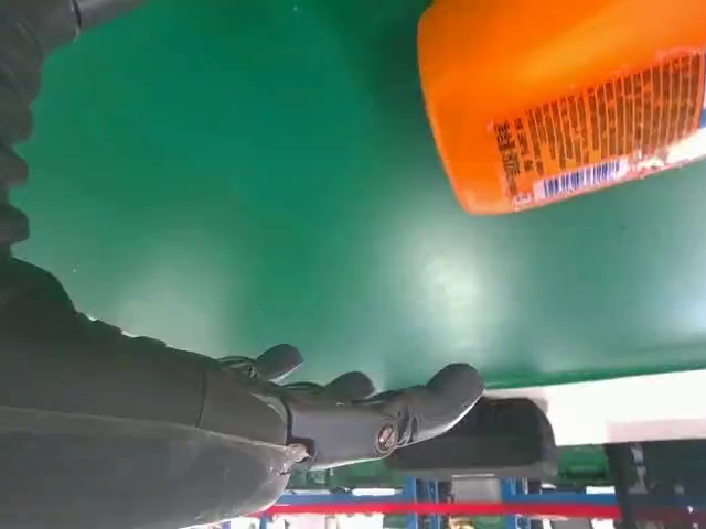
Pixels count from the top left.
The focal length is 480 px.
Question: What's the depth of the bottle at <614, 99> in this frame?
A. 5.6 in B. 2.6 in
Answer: A.

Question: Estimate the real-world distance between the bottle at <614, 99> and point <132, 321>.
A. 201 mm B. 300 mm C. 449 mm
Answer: C.

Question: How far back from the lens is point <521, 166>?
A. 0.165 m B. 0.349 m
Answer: A.

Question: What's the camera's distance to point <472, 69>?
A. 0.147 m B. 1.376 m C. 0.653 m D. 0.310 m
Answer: A.

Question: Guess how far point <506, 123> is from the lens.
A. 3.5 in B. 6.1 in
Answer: B.

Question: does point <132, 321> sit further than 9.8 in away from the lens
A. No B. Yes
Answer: B.

